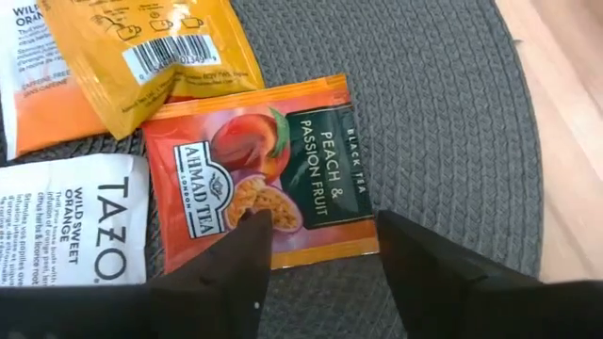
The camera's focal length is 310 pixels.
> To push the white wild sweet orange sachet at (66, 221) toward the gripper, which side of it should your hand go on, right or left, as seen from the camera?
left
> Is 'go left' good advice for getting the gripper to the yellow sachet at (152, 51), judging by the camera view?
yes
